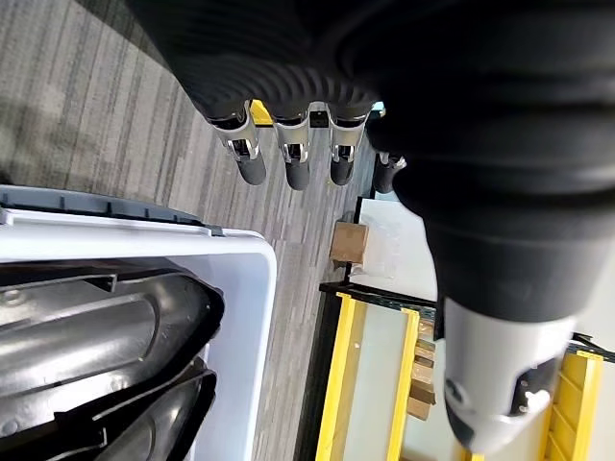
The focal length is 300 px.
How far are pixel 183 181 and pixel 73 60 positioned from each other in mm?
280

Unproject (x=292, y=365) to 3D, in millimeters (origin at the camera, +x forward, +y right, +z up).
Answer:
(1302, -94, -511)

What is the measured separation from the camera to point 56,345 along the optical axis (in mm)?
221

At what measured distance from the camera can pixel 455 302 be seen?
0.209 feet

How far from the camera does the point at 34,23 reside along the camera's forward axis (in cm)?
45.2

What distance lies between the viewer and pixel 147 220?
23.9cm

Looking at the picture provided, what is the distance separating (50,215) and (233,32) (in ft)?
0.54

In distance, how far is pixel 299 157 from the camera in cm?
17.0

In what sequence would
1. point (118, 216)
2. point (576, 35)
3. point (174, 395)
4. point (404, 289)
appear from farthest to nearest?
1. point (404, 289)
2. point (174, 395)
3. point (118, 216)
4. point (576, 35)

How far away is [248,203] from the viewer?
931 millimetres

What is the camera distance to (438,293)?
70 millimetres

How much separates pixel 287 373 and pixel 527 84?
1.36 meters

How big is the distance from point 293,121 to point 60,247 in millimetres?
141

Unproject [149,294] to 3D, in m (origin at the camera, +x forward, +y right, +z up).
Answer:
(0.277, -0.151, -0.043)

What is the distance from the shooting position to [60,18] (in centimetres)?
48.0

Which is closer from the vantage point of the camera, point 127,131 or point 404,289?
point 127,131

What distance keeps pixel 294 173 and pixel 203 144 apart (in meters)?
0.67

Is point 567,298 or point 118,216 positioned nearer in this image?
point 567,298

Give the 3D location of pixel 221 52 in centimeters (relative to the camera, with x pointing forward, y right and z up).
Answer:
(7.2, -2.2, 4.7)

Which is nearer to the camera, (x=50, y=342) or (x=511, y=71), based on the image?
(x=511, y=71)

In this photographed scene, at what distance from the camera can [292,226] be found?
118.9 centimetres

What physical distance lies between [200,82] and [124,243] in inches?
5.68

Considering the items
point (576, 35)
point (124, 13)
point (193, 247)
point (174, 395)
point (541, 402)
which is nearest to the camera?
point (576, 35)
